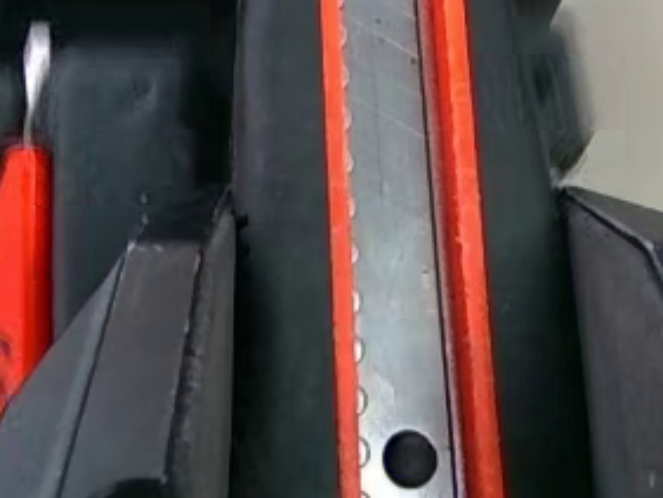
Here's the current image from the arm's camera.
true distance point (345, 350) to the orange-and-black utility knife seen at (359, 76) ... 3.7 cm
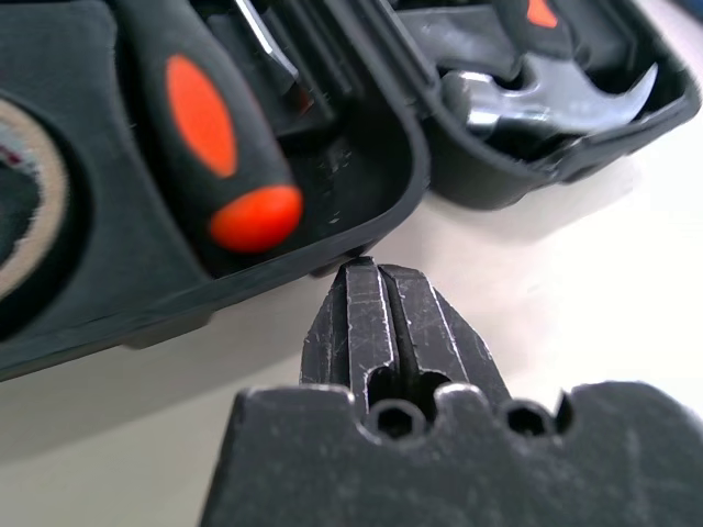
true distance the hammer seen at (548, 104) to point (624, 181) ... 6.1 cm
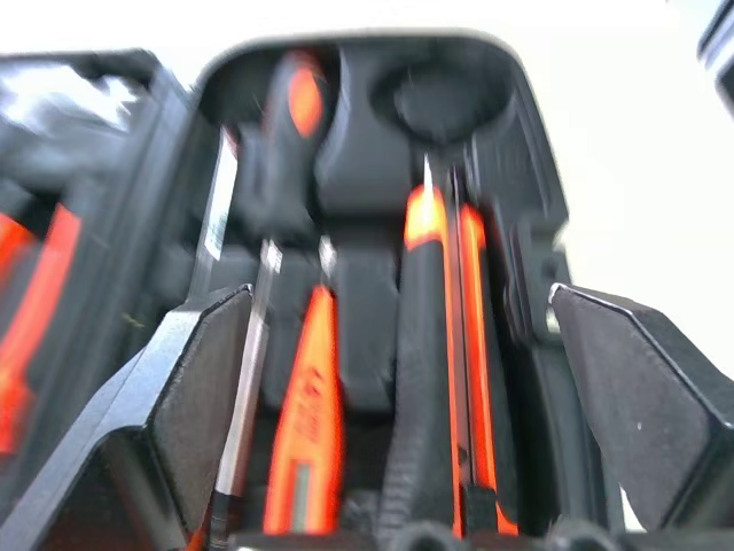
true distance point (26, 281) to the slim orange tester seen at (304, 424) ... 11.3 cm
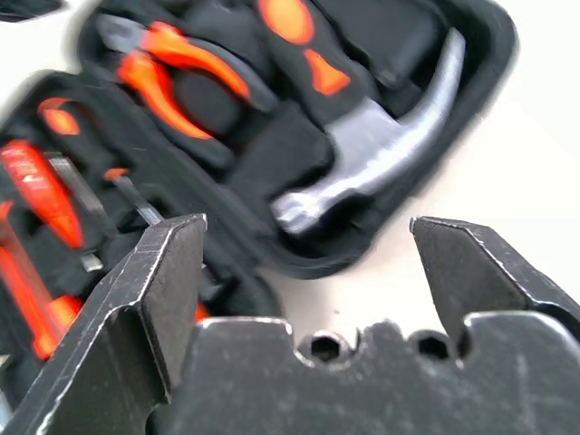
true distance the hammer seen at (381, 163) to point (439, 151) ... 2.5 cm
